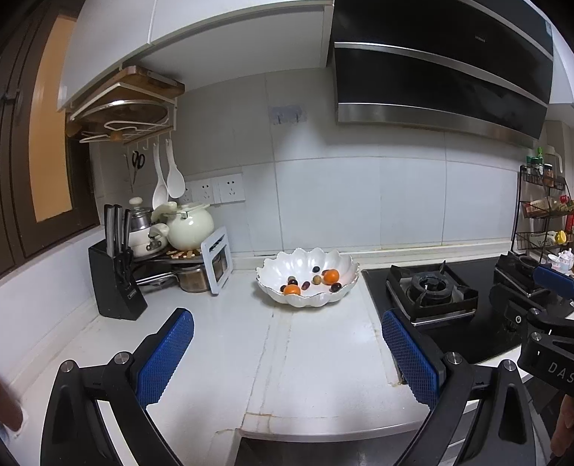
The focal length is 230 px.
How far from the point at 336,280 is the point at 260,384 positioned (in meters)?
0.367

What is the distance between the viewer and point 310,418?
0.864 feet

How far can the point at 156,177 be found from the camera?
66.0 centimetres

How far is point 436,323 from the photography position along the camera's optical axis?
1.347 ft

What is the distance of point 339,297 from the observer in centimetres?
53.0

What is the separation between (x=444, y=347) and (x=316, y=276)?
15.79 inches

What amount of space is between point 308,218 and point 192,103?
573mm

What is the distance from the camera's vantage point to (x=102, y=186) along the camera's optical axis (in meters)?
0.612

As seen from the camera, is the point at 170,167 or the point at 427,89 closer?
the point at 427,89

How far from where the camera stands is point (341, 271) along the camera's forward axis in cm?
67.3

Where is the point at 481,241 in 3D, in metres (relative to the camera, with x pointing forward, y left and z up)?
(0.690, -0.796, -0.024)

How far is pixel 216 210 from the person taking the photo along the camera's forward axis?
769 mm

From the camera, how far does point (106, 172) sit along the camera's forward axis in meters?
0.616

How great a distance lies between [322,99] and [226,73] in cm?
31.1

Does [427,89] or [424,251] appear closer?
[427,89]

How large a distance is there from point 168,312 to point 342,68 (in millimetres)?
804

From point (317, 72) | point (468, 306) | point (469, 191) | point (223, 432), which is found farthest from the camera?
point (469, 191)

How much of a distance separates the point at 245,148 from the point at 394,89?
0.484 m

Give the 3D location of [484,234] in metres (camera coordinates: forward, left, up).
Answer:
(0.684, -0.812, 0.005)

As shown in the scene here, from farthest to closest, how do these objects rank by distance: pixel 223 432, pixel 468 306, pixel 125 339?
pixel 125 339
pixel 468 306
pixel 223 432

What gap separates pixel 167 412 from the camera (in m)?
0.262

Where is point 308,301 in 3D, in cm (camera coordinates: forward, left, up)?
(50.8, -4.9, -15.7)
